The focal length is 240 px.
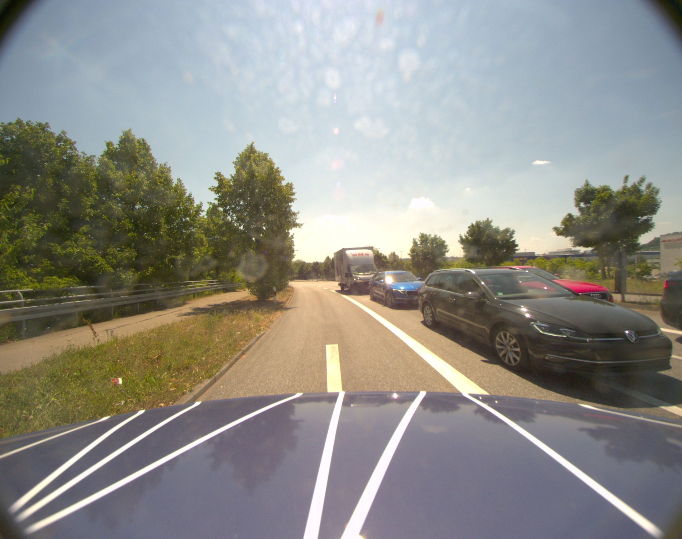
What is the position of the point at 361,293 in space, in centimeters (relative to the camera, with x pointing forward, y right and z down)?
(1698, 136, 153)

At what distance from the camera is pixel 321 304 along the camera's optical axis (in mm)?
12457

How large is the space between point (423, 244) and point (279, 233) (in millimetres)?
34786

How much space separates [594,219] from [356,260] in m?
18.8

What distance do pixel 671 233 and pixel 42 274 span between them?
126323mm

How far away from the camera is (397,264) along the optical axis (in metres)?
67.4

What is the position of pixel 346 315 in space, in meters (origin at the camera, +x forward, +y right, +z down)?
(9.18, 0.16, 1.64)

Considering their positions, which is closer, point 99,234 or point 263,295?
point 99,234

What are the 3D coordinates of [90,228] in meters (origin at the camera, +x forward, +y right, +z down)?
(9.08, -9.55, -1.67)

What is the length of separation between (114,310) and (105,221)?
3.43 metres

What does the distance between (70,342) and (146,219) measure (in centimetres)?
709

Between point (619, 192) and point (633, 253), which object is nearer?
point (619, 192)

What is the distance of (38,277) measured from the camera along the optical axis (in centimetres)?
674

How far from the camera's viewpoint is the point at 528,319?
11.0 ft

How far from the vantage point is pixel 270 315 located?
28.8 ft

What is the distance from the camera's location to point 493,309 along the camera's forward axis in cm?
377

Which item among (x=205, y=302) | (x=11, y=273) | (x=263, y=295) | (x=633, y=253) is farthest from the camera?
(x=633, y=253)

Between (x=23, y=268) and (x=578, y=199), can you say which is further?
(x=578, y=199)

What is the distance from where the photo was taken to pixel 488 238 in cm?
3217

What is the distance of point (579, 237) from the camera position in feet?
64.4

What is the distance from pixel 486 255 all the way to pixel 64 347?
3888 cm

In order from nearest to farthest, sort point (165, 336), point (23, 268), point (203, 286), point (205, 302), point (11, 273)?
point (165, 336) < point (11, 273) < point (23, 268) < point (205, 302) < point (203, 286)

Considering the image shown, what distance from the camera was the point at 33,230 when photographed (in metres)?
6.86
